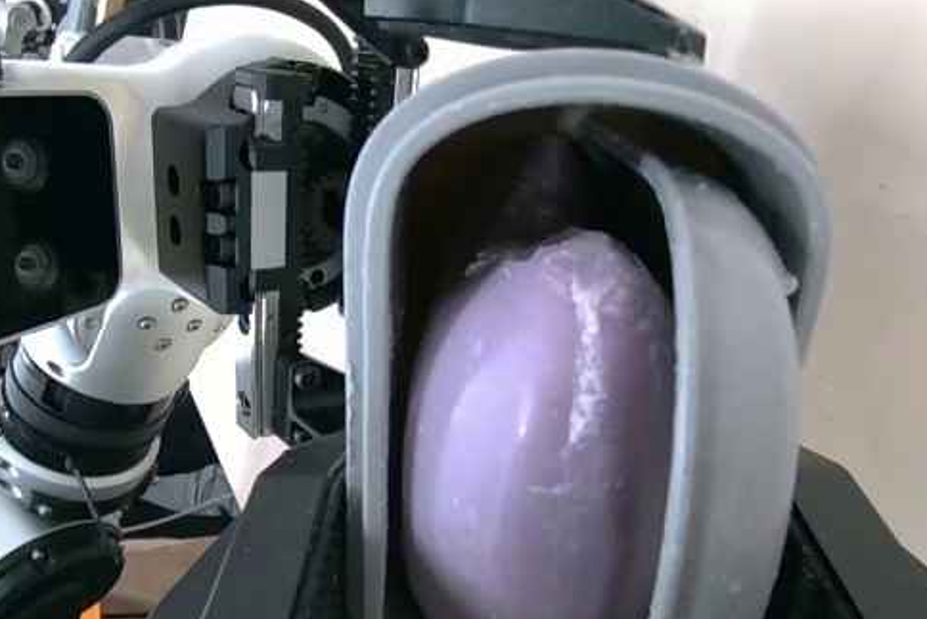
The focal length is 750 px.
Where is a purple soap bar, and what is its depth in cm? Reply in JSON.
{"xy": [537, 453], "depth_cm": 5.6}
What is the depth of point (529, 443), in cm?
5.6
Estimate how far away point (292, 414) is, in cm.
14.9
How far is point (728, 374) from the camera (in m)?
0.06
